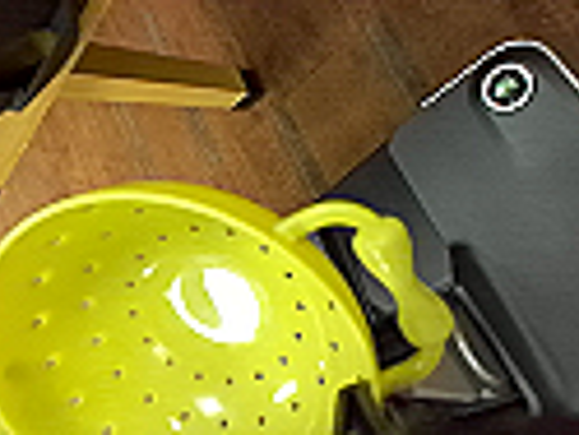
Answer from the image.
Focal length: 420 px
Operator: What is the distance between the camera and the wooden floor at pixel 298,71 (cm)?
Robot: Its depth is about 100.6 cm.
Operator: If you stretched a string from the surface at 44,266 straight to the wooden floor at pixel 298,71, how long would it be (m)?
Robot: It comes to 0.943 m.
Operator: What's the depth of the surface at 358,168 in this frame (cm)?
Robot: It's about 70.1 cm away.
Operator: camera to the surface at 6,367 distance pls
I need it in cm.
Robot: Looks like 14.5 cm.
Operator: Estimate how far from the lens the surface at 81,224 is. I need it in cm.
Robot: I'd estimate 13.9 cm.
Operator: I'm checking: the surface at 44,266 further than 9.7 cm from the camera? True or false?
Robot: True
